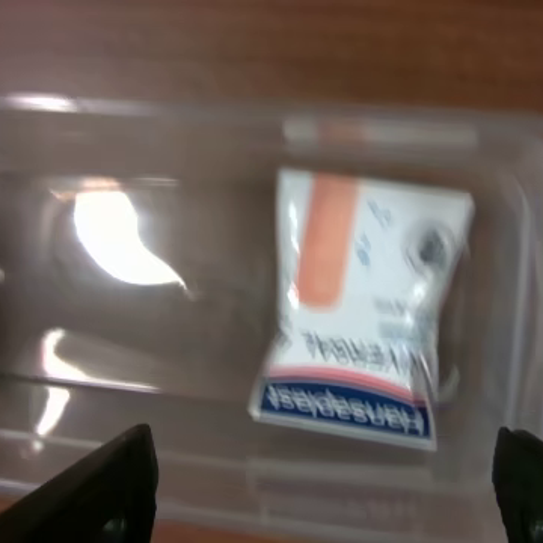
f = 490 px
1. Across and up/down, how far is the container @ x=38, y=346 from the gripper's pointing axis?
It's 0.166 m to the left and 0.078 m down in the gripper's frame.
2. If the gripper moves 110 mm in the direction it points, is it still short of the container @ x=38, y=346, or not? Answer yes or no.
Yes.
